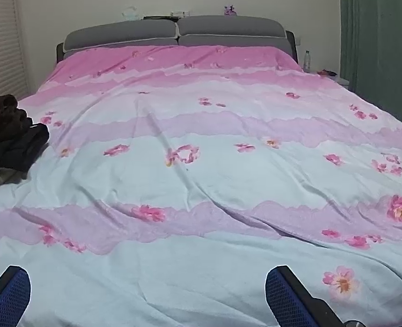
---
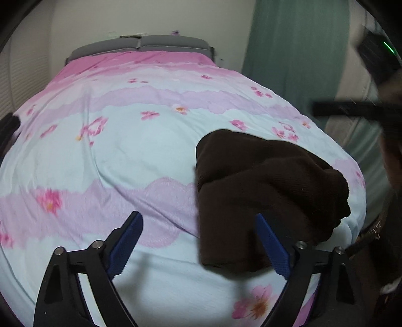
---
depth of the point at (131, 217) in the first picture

49.7 centimetres.

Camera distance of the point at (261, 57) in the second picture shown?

150.5 centimetres.

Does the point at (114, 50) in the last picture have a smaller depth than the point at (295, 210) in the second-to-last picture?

No.

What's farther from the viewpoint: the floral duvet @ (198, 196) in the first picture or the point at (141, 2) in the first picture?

The point at (141, 2) in the first picture.

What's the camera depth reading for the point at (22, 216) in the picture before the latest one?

47.4 centimetres.

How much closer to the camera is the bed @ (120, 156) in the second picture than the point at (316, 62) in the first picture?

221.4 centimetres.

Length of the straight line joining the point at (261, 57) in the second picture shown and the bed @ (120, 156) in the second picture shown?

215.0 centimetres.

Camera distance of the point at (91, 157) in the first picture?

65.5 centimetres.

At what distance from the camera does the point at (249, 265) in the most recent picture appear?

11.2 centimetres.

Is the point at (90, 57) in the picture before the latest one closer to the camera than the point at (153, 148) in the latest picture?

No.

